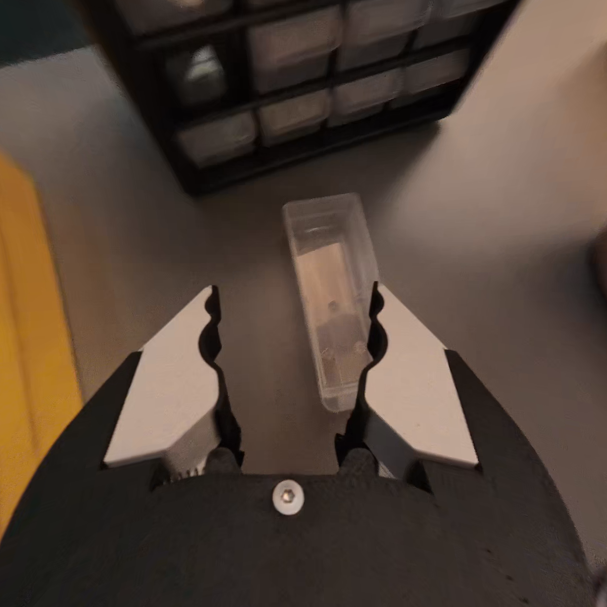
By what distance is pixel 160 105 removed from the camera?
0.526 ft

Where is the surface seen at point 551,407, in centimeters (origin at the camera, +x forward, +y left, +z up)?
(21.3, -19.2, -8.1)

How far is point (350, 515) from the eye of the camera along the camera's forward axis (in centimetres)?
4.7

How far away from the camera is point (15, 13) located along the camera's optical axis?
28.2 centimetres

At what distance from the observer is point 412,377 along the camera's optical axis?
0.08m

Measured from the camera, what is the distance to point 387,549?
0.04m

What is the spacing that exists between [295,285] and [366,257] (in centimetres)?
6.7

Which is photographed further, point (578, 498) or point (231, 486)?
point (578, 498)

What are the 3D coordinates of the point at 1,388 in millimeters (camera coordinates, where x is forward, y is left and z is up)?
(137, 159, -45)

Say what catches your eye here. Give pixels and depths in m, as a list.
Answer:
- black cabinet (288, 73): 0.182 m
- grey table (120, 209): 0.235 m

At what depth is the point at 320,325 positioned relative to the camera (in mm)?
220

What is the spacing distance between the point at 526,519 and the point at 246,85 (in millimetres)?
237

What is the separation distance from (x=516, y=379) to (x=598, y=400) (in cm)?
6.4

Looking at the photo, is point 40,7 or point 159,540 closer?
point 159,540

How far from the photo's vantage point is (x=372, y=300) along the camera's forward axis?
12.4 centimetres

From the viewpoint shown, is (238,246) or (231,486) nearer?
(231,486)

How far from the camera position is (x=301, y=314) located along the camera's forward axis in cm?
22.2

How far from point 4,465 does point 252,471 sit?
13.3 centimetres
